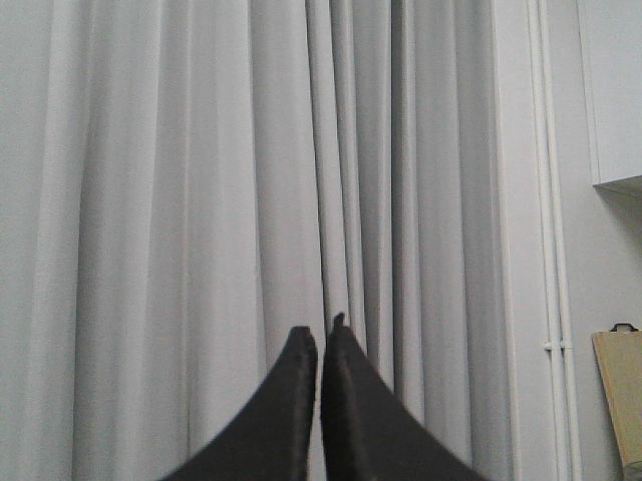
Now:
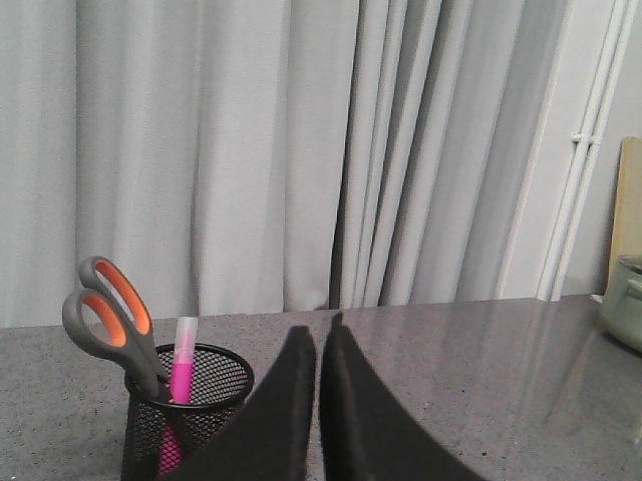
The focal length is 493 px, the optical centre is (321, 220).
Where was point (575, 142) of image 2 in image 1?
[548, 350]
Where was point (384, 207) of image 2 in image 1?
hidden
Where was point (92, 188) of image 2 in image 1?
out of view
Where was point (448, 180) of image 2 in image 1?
[437, 415]
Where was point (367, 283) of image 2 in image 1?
out of view
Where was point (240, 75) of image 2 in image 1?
[224, 372]
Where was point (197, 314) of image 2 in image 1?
out of view
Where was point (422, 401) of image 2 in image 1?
out of view
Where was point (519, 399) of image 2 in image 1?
out of view
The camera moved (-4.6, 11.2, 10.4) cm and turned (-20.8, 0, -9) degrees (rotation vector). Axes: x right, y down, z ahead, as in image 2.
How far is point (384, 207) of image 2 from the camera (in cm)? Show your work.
Match in image 1: hidden, so can't triangulate
Estimated depth ≈ 83.2 cm
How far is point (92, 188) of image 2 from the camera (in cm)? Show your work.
Match in image 1: out of view, so can't triangulate
Estimated depth ≈ 59.7 cm
